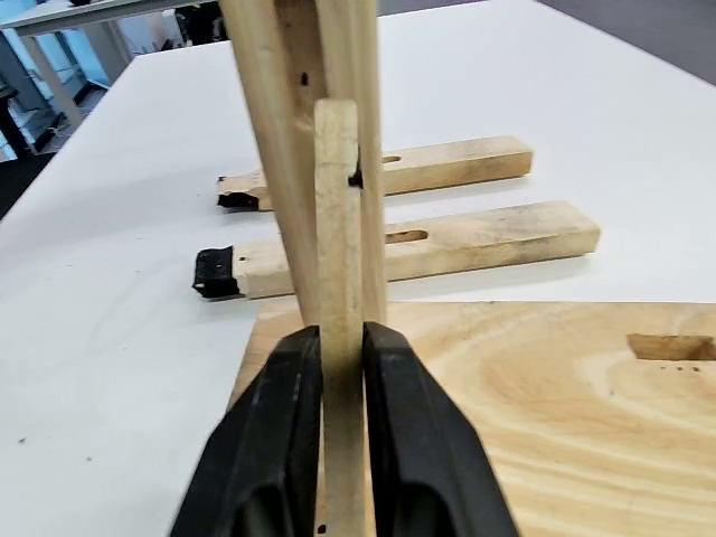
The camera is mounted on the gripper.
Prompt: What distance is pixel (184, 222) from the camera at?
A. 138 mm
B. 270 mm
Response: B

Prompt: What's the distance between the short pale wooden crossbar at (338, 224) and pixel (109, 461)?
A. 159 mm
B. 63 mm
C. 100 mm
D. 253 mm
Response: A

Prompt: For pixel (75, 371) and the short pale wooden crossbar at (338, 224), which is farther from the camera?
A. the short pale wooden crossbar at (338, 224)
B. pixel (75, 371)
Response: B

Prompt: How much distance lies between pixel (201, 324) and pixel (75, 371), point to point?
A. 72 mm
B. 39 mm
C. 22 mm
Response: A

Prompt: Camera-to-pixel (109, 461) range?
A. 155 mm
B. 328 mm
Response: A

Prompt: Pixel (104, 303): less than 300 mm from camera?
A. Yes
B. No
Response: A

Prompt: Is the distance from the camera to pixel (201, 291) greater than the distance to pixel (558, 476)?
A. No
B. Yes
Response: B

